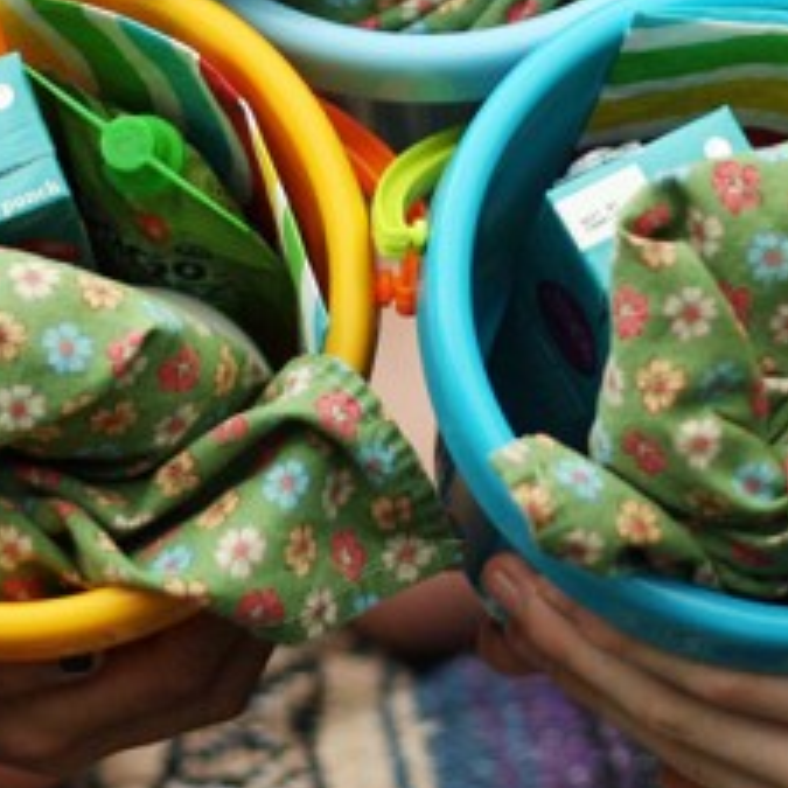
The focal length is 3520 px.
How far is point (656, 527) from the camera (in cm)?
74.4
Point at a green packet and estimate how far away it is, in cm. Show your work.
Location: (169, 218)
Edge pixels: (29, 78), (302, 348)
Size in the image = √((302 - 29)² + (348 - 78)²) = 384 px
True size ≈ 9.1 cm
Distance = focal length × true size / size in the image = 3520 × 9.1 / 384 = 83.4 cm
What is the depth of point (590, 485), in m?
0.746
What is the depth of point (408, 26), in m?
0.839
